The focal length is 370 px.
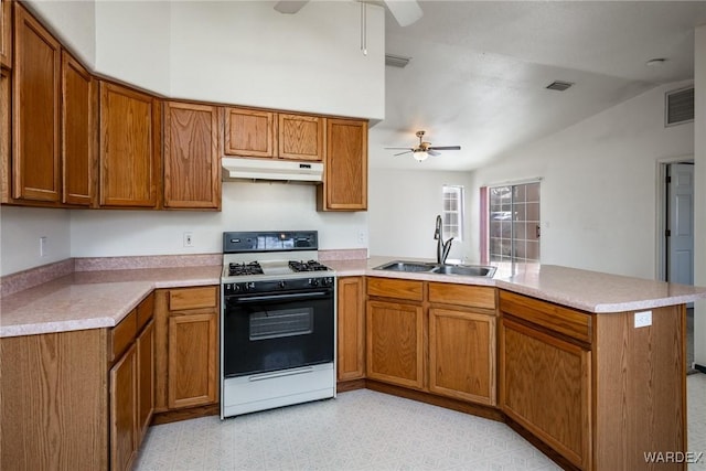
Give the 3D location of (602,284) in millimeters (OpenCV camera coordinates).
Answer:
(1384, 269, 2047)

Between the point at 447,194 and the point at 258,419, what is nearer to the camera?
the point at 258,419

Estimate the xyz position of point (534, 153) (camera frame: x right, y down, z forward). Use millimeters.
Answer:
(3298, -1483, 6715)

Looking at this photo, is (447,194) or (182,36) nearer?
(182,36)

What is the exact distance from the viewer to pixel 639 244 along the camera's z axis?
16.3 ft

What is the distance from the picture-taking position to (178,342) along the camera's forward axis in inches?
90.7

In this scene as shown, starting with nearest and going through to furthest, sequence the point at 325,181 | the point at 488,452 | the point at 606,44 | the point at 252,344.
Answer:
the point at 488,452 < the point at 252,344 < the point at 325,181 < the point at 606,44

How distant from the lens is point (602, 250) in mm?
5461

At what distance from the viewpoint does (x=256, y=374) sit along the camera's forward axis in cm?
242

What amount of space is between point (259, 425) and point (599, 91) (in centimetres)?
541

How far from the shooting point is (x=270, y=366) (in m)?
2.45

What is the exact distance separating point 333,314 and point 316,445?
0.82 meters

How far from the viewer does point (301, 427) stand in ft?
7.54

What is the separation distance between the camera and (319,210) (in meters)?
3.20

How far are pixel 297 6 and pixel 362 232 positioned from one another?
73.8 inches

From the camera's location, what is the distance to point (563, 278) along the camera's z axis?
7.32 ft

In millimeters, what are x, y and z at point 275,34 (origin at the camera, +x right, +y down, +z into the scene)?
(-590, -1523, 2803)

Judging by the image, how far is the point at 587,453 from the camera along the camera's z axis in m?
1.69

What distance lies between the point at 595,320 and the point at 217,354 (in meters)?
2.12

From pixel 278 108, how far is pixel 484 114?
12.1ft

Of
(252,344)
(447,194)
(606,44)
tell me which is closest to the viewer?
(252,344)

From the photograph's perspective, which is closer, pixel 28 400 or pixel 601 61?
pixel 28 400

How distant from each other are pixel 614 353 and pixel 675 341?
396 millimetres
